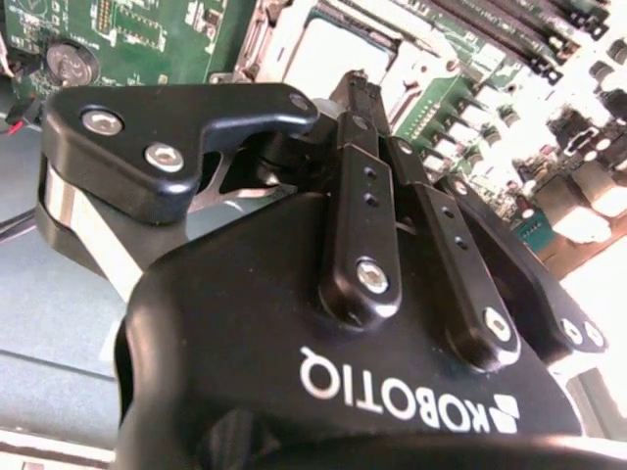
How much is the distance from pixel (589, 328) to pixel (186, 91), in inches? 5.0
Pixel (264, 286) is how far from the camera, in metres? 0.073
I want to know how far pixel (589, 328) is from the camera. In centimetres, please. 10.4
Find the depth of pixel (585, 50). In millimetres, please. 156
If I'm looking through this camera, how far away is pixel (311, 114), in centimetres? 12.6
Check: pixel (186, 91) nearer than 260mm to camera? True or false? True.
